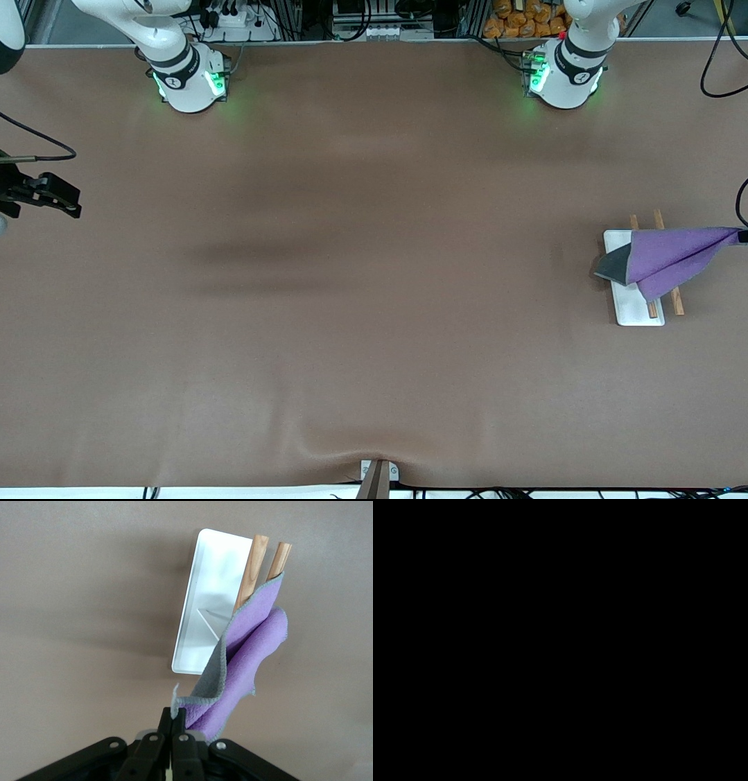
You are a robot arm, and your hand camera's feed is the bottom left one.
Please tell me the depth of the spot at column 136, row 744 as seen from the camera. around 11.9 cm
Looking at this photo, is the towel seen at column 247, row 658 or the base plate seen at column 204, row 606 farther from where the picture was taken? the base plate
Next: the rods seen at column 251, row 574 or the spot at column 330, row 616, which is closer to the camera? the rods seen at column 251, row 574
Could you estimate how far the spot at column 351, row 771 is from the camera? around 68.8 cm
How far back from the lens is the spot at column 150, row 750? around 10.4 cm
Report the depth value at the spot at column 30, row 740. around 43.5 cm
Taking depth into account, what's the distance between the rods seen at column 251, row 574 and the base plate seen at column 204, row 606? around 14.8 cm
Quick sanity check: the spot at column 20, row 754 more than 80 cm out from the camera? Return a boolean. false
